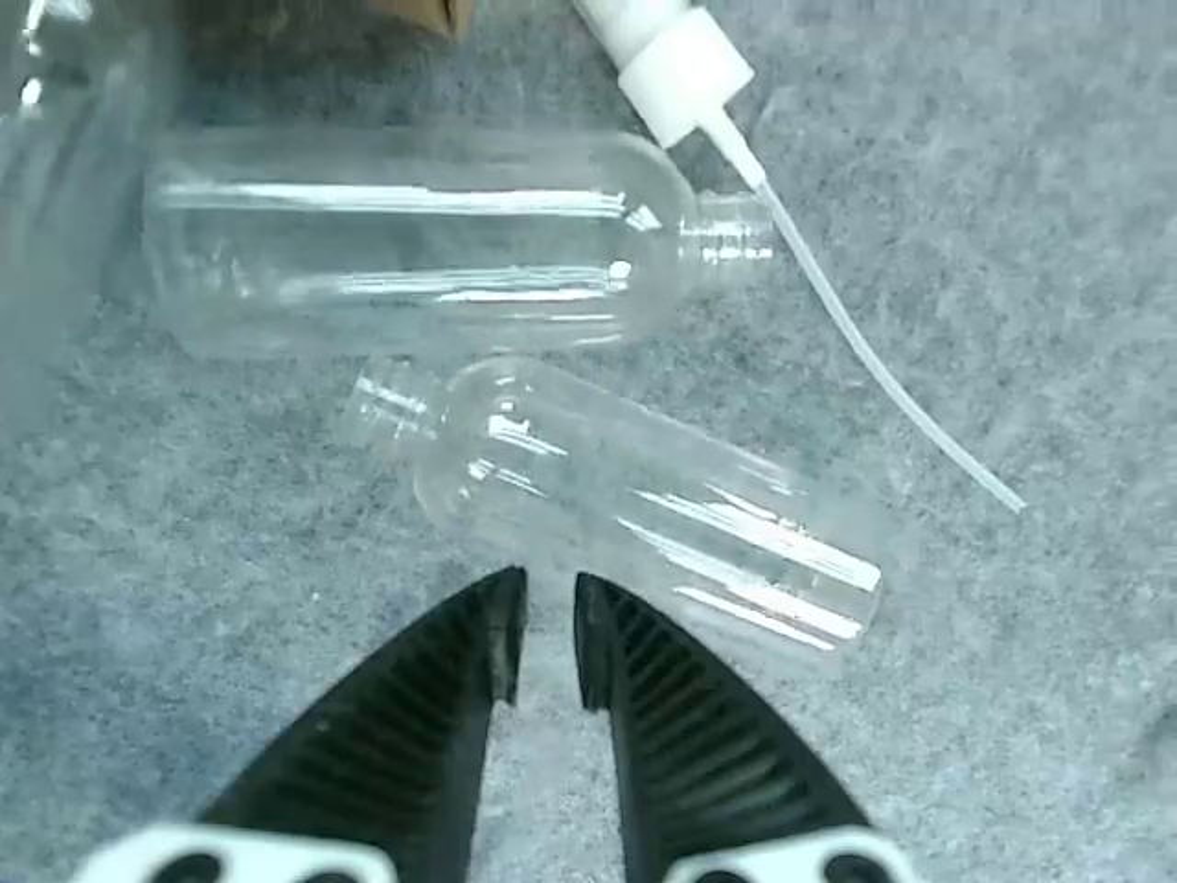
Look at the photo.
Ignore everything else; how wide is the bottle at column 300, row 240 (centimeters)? 4.8 centimeters
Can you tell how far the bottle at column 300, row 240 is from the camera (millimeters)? Roughly 179 millimeters from the viewpoint.
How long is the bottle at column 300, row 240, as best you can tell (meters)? Around 0.135 meters, longest side.
